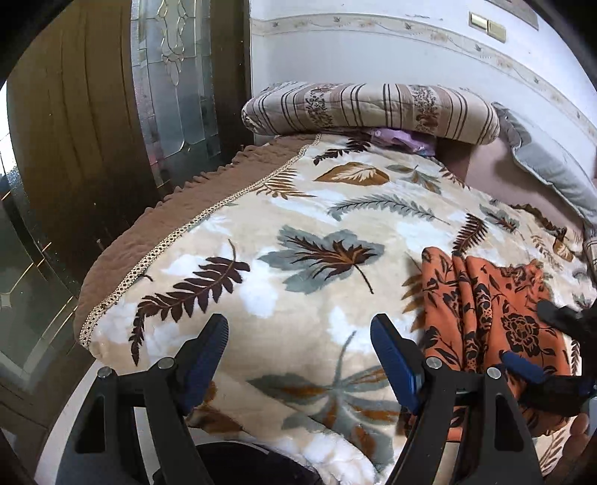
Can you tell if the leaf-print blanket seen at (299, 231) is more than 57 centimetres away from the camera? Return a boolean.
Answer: false
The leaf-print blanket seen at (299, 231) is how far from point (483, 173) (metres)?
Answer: 0.627 metres
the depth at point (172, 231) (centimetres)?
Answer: 31.0 centimetres
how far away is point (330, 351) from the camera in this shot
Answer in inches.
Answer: 7.9 inches
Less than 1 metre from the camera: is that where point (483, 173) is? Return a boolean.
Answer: true
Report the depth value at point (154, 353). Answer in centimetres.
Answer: 18.2 centimetres
